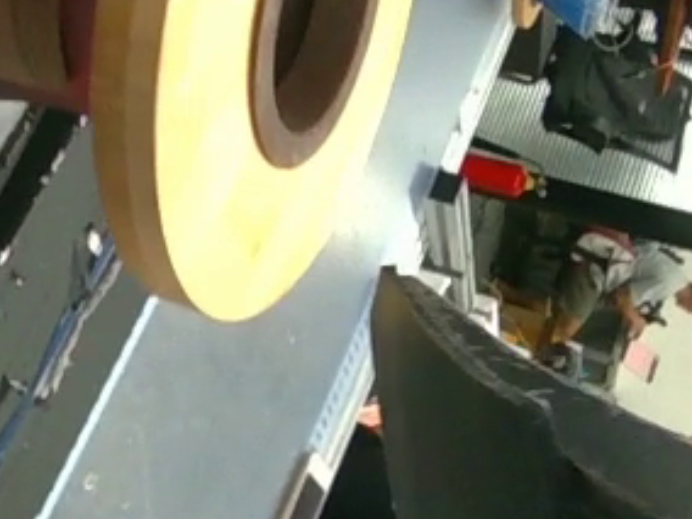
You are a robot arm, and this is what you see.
How far away from the viewer does the point at column 654, row 140 sit? No need to be exact. Don't use digits.
Four hundred twenty-one centimetres

How far away from the viewer does the point at column 430, row 81 sit? No need to be exact. Don't use digits.
Eighty-four centimetres

How far away from the viewer does the point at column 500, row 91 sit? No need to be exact. Don't use digits.
Four hundred fifty-two centimetres

How far away from the viewer does the point at column 149, row 166 sit? No need to be exact. Don't use digits.
Fifteen centimetres

How far away from the viewer does the point at column 607, row 8 sit? No need to be exact. Don't use digits.
One hundred ten centimetres

How far away from the viewer does the point at column 162, row 366 sit? No need to be exact. Don't use digits.
Fifty-two centimetres

Distance of the point at column 308, row 101 from camera < 9.5 centimetres?
No

